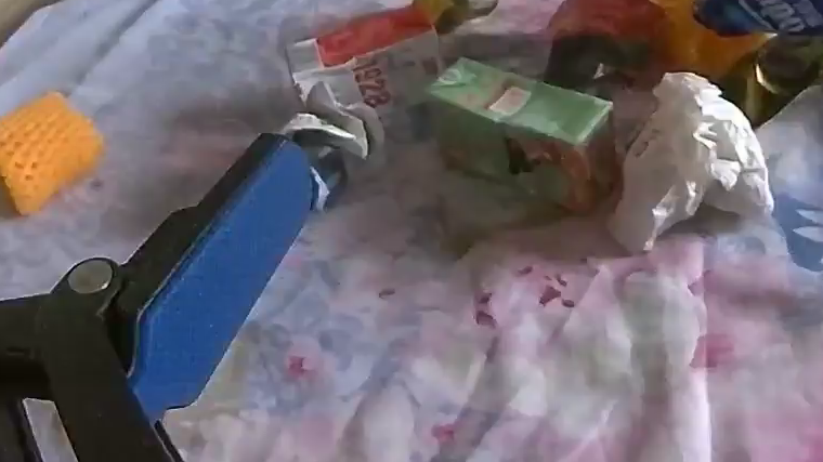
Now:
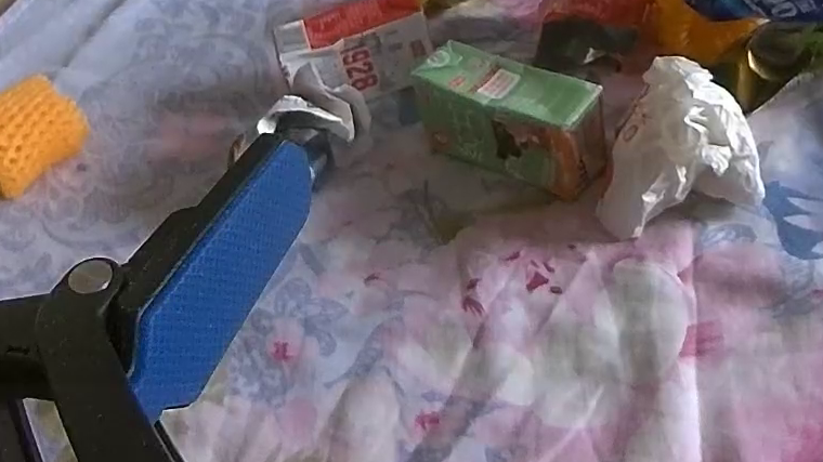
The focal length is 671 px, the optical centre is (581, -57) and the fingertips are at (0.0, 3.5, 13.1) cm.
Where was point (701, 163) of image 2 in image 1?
[711, 177]
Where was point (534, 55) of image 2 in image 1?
[545, 72]
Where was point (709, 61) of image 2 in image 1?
[719, 75]
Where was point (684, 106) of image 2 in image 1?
[694, 122]
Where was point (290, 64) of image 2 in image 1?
[304, 82]
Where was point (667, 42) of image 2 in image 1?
[677, 57]
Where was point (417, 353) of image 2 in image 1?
[432, 366]
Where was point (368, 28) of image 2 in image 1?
[381, 46]
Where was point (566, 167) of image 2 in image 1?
[578, 182]
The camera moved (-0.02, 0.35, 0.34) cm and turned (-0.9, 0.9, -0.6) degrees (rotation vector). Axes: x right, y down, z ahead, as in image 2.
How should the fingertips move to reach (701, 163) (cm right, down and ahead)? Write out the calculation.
Same point in image 1: (711, 177)
Lens distortion: small
Corrected for the turn = (711, 177) rotated by (0.9, -0.9, 0.6) degrees = (697, 166)
Disparity in x = 697 - 701 = -4 px, too small to triangulate
Estimated depth ≈ 25.0 cm
Right of the camera ≈ 4.7 cm
Down from the camera ≈ 8.6 cm
Offset = (right, down, depth) - fingertips = (4.7, 8.6, 25.0) - (0.0, 3.5, 13.1) = (4.7, 5.1, 11.9) cm
Between the fingers? no
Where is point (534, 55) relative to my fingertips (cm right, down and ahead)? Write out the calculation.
Same point in image 1: (545, 72)
Lens distortion: small
Corrected for the turn = (545, 72) rotated by (0.9, -0.9, 0.6) degrees = (533, 61)
Disparity in y = 61 - 55 = 6 px, too small to triangulate
Estimated depth ≈ 37.2 cm
Right of the camera = (x - centre x) * depth / focal length = (534 - 581) * 37.2 / 671 = -2.6 cm
Down from the camera = (y - centre y) * depth / focal length = (55 - (-57)) * 37.2 / 671 = 6.2 cm
Offset = (right, down, depth) - fingertips = (-2.6, 6.2, 37.2) - (0.0, 3.5, 13.1) = (-2.6, 2.7, 24.1) cm
Between the fingers? no
